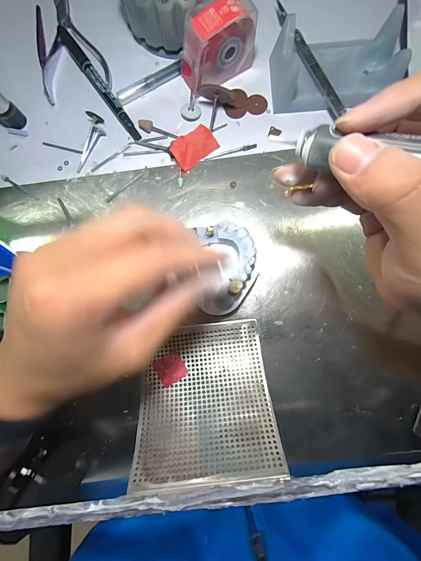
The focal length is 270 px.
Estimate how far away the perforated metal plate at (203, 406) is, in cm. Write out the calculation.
Opposite edges: (211, 323), (211, 487)
Actual size parallel to the image plane ≈ 12.1 cm
Apparent size = 487 - 323 = 164 px
Distance = focal length × actual size / apparent size = 270 × 12.1 / 164 = 19.9 cm
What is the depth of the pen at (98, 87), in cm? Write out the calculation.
Opposite edges: (57, 27), (139, 140)
Actual size parallel to the image plane ≈ 13.5 cm
Apparent size = √((139 - 57)² + (140 - 27)²) = 140 px
Distance = focal length × actual size / apparent size = 270 × 13.5 / 140 = 26.0 cm
